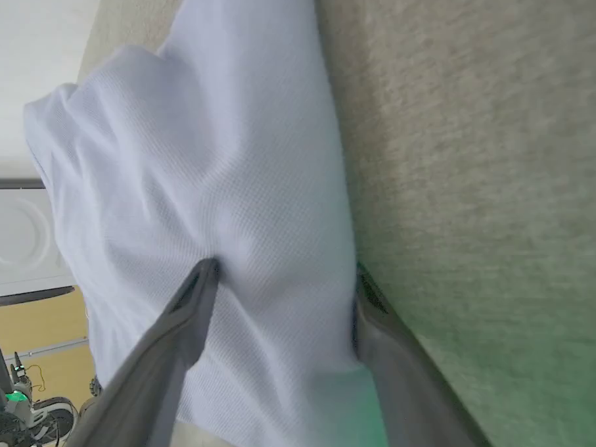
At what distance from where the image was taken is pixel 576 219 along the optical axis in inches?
2.57

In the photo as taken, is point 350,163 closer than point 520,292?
No

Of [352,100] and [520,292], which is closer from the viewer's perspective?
[520,292]

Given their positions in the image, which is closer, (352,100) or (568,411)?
(568,411)

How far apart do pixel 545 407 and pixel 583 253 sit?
3.7 centimetres

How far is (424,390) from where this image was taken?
64 mm

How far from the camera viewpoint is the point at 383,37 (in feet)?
0.291

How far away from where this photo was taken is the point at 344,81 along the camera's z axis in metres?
0.099

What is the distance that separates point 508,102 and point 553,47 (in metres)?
0.012

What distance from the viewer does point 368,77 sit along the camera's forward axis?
9.3cm

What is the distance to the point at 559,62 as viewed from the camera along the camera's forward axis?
0.063m

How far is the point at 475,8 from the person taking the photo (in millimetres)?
73

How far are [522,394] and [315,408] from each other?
55mm

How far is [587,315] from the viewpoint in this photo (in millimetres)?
66

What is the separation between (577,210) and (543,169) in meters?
0.010

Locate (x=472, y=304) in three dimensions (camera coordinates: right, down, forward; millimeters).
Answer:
(43, 20, 82)

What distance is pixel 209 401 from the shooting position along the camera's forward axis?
0.131 m

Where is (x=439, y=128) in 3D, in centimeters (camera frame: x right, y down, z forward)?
(3.5, -2.3, 8.1)

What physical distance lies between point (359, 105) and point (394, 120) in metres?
0.013

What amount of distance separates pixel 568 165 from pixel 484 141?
0.016 m

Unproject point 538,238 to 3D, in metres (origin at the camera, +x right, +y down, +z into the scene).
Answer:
(0.051, 0.003, 0.070)
